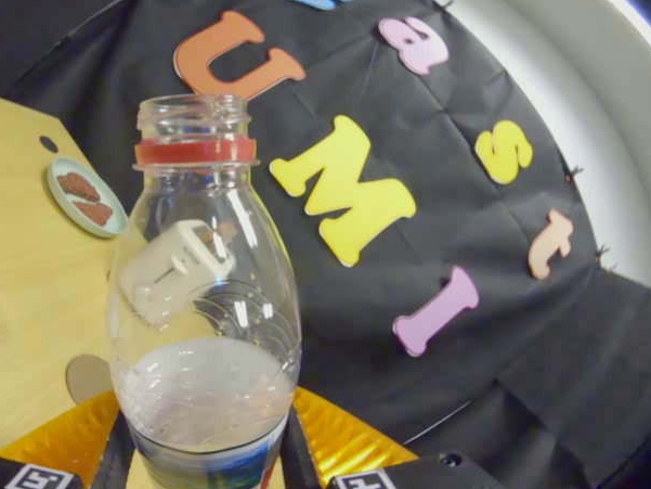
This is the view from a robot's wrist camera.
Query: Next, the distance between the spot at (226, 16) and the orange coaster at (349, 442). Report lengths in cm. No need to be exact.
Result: 119 cm
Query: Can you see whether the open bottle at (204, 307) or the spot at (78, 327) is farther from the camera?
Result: The spot at (78, 327)
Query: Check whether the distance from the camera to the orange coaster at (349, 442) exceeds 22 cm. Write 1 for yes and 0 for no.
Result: 0
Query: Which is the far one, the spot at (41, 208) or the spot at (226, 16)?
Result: The spot at (226, 16)
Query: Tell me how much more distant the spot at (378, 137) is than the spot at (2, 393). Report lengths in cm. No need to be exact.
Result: 77 cm
